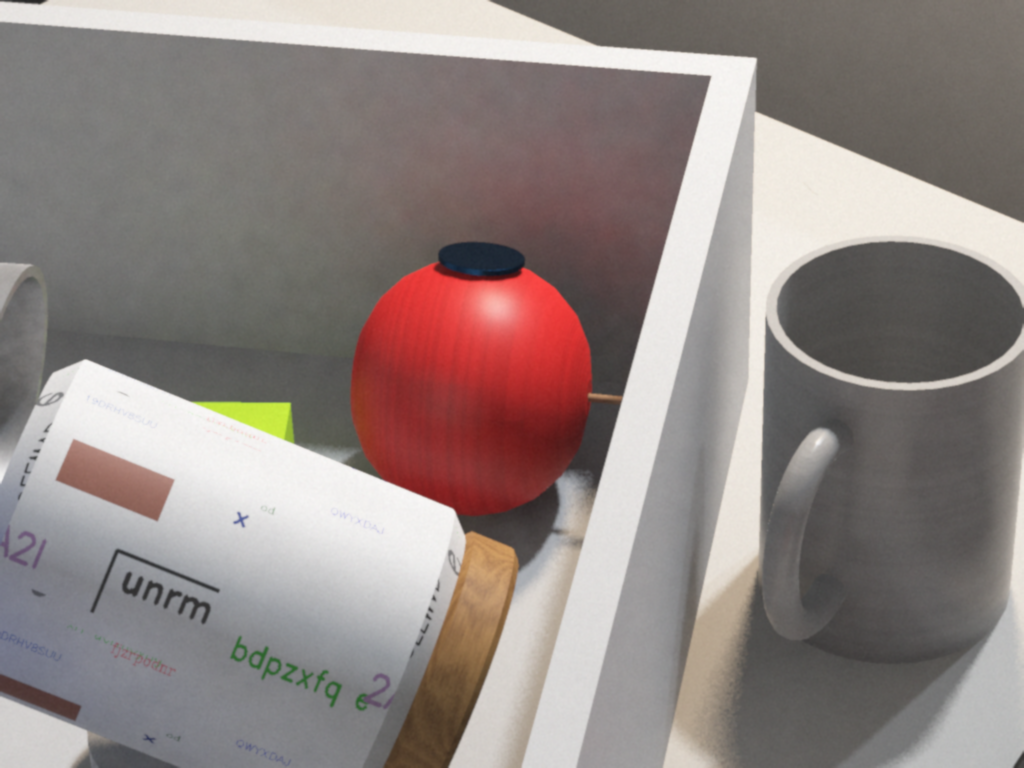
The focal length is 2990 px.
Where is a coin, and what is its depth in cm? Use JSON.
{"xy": [481, 258], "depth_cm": 88.5}
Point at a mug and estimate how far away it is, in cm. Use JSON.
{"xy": [889, 449], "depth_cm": 81.0}
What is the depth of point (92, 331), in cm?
99.2
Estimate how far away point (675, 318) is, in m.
0.789
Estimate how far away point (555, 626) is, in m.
0.868
